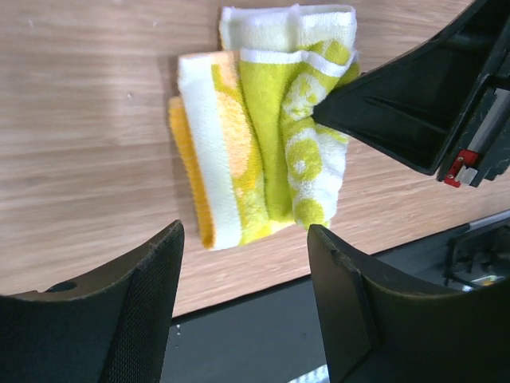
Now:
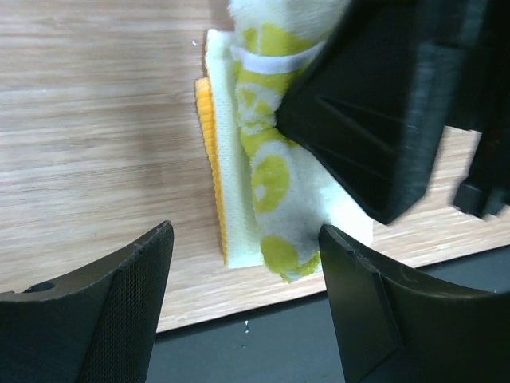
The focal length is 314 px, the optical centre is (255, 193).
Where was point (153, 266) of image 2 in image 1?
on the gripper
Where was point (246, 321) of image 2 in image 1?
[178, 325]
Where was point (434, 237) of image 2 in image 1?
hidden
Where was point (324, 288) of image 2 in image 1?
[245, 292]
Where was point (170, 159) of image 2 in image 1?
[108, 192]
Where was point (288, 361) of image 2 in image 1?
[216, 354]
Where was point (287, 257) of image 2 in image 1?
moved
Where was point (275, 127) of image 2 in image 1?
moved
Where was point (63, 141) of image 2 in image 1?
[4, 181]
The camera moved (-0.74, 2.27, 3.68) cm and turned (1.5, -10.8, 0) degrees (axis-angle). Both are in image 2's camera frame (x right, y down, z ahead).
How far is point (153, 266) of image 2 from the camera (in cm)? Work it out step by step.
Match in image 1: it moves with the camera, so can't triangulate
Estimated depth ≈ 11.9 cm
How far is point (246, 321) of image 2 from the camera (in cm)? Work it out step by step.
Match in image 1: (178, 325)
Lens distortion: small
Without the rotation = (178, 325) rotated by (-1.5, 10.8, 0) degrees = (238, 331)
Disparity in y = 331 - 321 = 10 px
Pixels from centre = 331 - 193 = 138 px
Depth = (focal length * move down - pixels from centre * move ahead) / disparity = (314 * 2.27 - 138 * 3.68) / 10 = (712.78 - 507.84) / 10 = 204.94 / 10 = 20.5 cm
